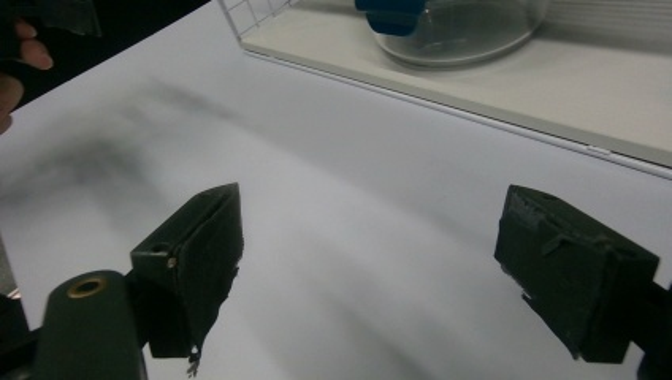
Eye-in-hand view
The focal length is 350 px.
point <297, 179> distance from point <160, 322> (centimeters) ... 16.5
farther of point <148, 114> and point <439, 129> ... point <148, 114>
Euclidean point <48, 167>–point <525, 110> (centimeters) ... 39.5
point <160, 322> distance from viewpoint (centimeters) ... 6.7
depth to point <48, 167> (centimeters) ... 31.6
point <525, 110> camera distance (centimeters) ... 19.8
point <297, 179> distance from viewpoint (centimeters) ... 22.9
